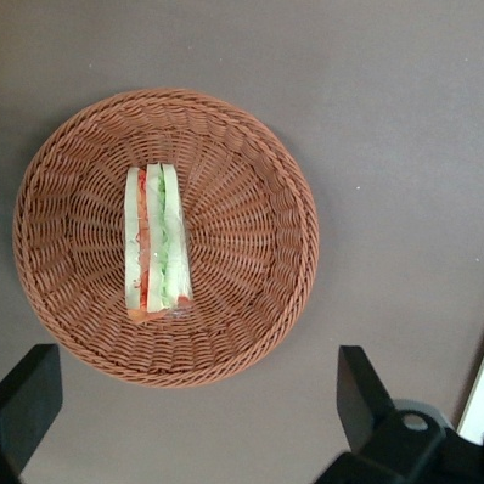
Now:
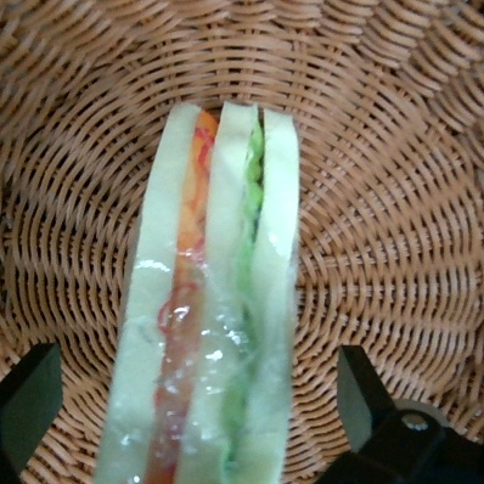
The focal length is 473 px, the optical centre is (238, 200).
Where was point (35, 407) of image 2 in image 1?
on the gripper
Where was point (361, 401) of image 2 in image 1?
on the gripper
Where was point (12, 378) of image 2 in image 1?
on the gripper
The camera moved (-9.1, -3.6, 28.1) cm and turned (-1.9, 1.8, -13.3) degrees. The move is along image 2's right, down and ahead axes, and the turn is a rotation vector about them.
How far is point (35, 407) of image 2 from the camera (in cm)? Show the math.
Same point in image 1: it moves with the camera, so can't triangulate
Estimated depth ≈ 12.9 cm
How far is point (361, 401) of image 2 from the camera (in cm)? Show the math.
Same point in image 1: it moves with the camera, so can't triangulate
Estimated depth ≈ 11.7 cm
